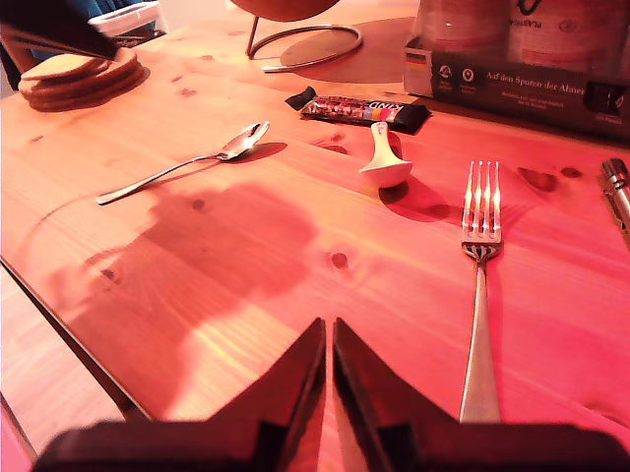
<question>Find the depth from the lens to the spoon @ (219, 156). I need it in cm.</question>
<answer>roughly 48.3 centimeters</answer>
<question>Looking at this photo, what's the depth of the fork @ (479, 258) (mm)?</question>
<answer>roughly 309 millimeters</answer>
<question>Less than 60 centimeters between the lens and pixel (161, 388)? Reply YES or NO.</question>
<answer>YES</answer>
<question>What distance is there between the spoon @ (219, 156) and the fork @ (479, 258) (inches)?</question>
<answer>roughly 11.7 inches</answer>
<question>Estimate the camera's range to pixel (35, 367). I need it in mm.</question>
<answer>roughly 1257 millimeters</answer>
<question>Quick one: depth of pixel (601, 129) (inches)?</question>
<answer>roughly 15.7 inches</answer>
